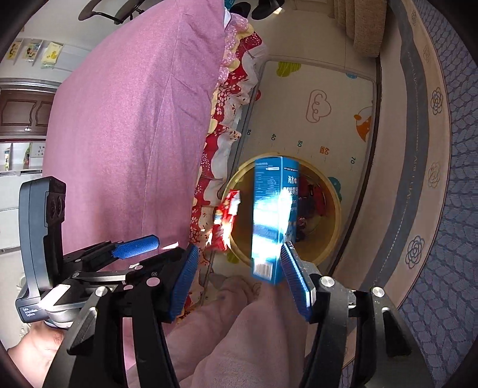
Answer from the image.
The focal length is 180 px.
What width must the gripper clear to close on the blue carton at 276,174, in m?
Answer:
0.067 m.
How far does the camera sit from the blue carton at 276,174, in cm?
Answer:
24.5 cm.
